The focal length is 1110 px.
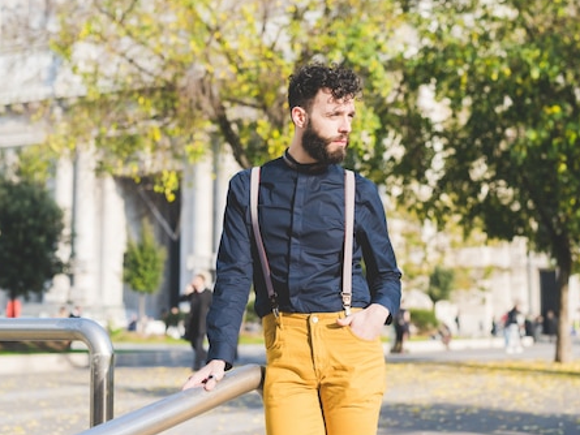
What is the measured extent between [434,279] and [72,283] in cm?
2880

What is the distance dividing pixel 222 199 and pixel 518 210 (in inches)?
1719

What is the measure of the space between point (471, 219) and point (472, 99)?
3.08 m

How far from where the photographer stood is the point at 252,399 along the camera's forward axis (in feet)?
51.0

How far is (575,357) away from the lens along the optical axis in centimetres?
3223

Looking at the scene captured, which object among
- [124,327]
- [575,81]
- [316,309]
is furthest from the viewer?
[124,327]

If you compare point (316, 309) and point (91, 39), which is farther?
point (91, 39)

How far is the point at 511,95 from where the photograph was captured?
756 inches

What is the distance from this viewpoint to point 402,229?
41.1 m

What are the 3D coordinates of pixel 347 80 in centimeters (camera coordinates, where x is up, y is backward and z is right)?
(46, -369, 19)

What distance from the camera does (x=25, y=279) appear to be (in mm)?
39987

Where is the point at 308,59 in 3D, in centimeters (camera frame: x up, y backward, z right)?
(293, -2049, 34)

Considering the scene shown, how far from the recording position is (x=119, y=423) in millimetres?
2614

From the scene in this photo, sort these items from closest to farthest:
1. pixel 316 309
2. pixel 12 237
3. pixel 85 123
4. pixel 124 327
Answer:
1. pixel 316 309
2. pixel 85 123
3. pixel 12 237
4. pixel 124 327

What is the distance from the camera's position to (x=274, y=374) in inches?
139

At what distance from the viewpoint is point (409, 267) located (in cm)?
4145

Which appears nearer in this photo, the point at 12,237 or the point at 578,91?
the point at 578,91

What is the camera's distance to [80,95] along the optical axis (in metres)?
22.1

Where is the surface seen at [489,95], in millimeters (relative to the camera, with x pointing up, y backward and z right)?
(2176, -19646, 3559)

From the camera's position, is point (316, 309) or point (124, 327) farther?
point (124, 327)

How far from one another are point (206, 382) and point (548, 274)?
6892 cm

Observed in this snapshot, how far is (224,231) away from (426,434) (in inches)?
302

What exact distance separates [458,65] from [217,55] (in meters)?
4.34
